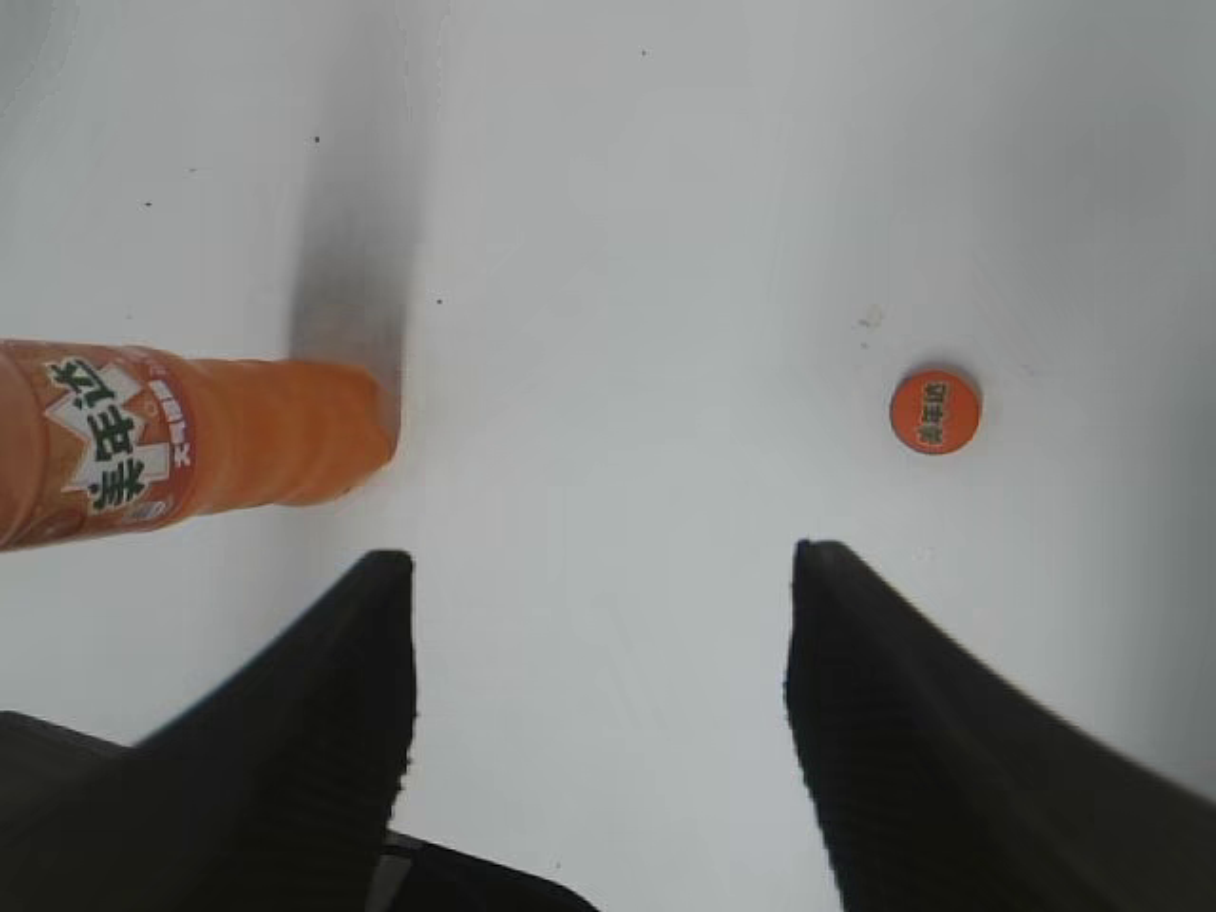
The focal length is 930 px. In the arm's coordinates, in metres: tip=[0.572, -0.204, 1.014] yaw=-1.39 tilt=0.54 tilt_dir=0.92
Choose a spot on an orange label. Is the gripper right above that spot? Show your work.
Orange label: pixel (116, 409)
Where the gripper would land: (836, 468)
Gap right in the image ≈ -0.179 m
Gap up in the image ≈ 0.026 m
Image right, in the arm's axes = (cos(yaw), sin(yaw)) = (cos(-1.39), sin(-1.39)) = (0.180, -0.984)
Image up, in the arm's axes = (-sin(yaw), cos(yaw)) = (0.984, 0.180)
Move = gap right * image right + gap up * image up = -0.179 * (0.180, -0.984) + 0.026 * (0.984, 0.180) = (-0.007, 0.181) m
New position = tip + move = (0.572, -0.204) + (-0.007, 0.181) = (0.565, -0.023) m
Length of the move = sqrt((-0.007)^2 + 0.181^2) = 0.181 m
Lined up (within 0.02 m)? 0.181 >= 0.02, so no
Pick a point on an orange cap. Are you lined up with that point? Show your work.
Orange cap: pixel (935, 407)
Where the gripper would land: (836, 468)
Gap right in the image ≈ 0.035 m
Gap up in the image ≈ 0.023 m
Image right, in the arm's axes = (cos(yaw), sin(yaw)) = (cos(-1.39), sin(-1.39)) = (0.180, -0.984)
Image up, in the arm's axes = (-sin(yaw), cos(yaw)) = (0.984, 0.180)
Move = gap right * image right + gap up * image up = 0.035 * (0.180, -0.984) + 0.023 * (0.984, 0.180) = (0.029, -0.030) m
New position = tip + move = (0.572, -0.204) + (0.029, -0.030) = (0.601, -0.234) m
Length of the move = sqrt(0.029^2 + (-0.030)^2) = 0.042 m
Lined up (within 0.02 m)? 0.042 >= 0.02, so no
